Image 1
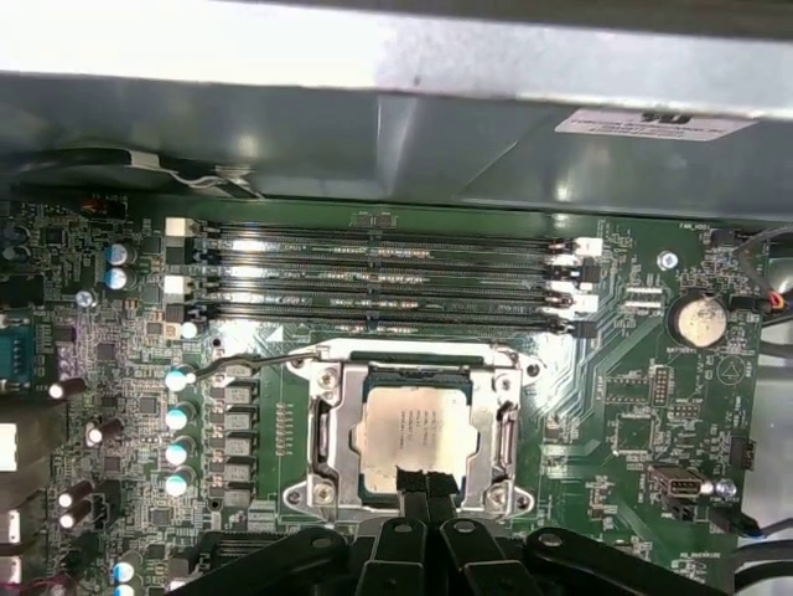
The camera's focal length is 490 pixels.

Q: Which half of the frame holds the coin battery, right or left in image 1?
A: right
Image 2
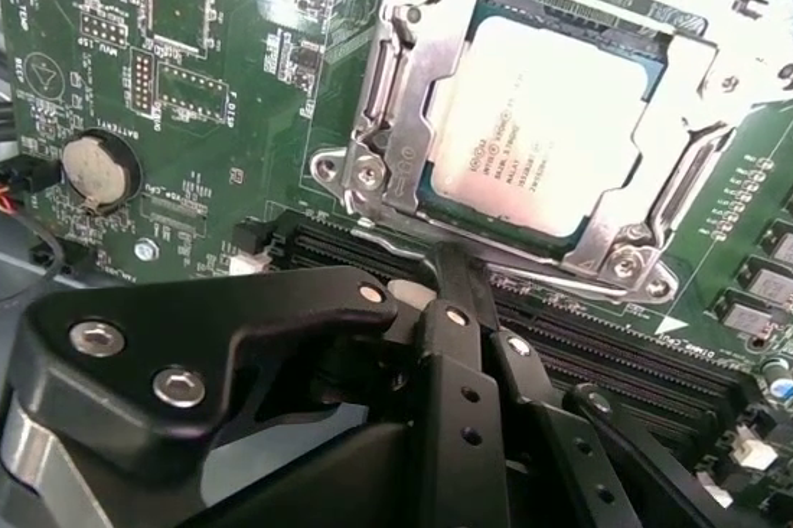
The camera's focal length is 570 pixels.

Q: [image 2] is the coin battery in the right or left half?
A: left
